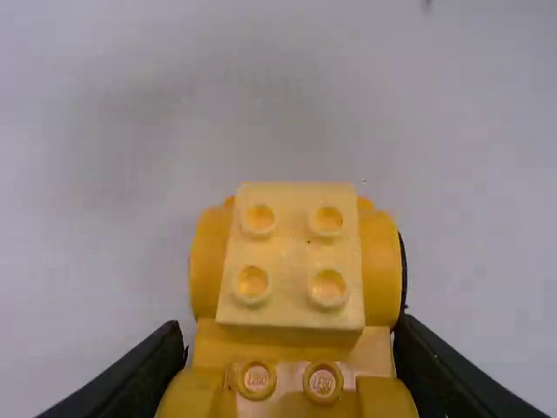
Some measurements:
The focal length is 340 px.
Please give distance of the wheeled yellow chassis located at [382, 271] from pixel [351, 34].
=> 16.9 centimetres
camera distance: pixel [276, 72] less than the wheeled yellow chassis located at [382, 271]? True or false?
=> false
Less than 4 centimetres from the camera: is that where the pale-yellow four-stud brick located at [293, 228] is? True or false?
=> false
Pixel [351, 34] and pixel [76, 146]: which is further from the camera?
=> pixel [351, 34]
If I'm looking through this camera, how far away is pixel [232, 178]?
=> 14.4 centimetres
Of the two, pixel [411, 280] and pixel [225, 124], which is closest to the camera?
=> pixel [411, 280]
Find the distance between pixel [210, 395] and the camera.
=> 7.2 centimetres
